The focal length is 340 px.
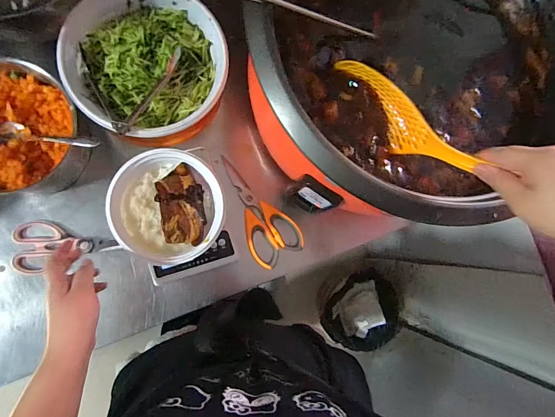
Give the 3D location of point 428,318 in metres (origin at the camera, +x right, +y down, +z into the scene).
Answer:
(0.546, 0.403, 1.257)

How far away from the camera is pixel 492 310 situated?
1046 mm

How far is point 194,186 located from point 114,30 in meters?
0.280

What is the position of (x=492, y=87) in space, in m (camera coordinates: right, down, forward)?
(0.314, -0.176, 0.519)

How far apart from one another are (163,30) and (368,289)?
1146 mm

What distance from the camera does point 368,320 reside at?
1.368 metres

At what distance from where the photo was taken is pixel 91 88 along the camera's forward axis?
1.672 ft

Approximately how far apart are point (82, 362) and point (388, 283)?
3.739 ft

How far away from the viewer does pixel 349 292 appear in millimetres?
1345

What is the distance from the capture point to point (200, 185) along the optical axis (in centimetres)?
52.1

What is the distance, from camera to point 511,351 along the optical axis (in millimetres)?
1015

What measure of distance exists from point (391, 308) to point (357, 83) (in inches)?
42.79

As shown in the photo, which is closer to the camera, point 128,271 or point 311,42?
point 311,42

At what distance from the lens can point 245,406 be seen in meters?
0.278

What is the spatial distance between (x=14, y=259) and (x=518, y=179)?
2.286 ft

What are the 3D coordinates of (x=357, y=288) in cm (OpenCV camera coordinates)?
(31.4, 31.4, 134.3)

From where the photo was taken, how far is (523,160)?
32.6 centimetres

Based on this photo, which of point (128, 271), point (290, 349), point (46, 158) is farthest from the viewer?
point (128, 271)

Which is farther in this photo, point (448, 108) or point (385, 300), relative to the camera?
point (385, 300)

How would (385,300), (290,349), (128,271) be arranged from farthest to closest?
1. (385,300)
2. (128,271)
3. (290,349)

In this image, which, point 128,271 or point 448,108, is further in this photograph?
point 128,271

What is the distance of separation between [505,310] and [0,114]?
126.5 centimetres

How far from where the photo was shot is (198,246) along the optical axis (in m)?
0.503
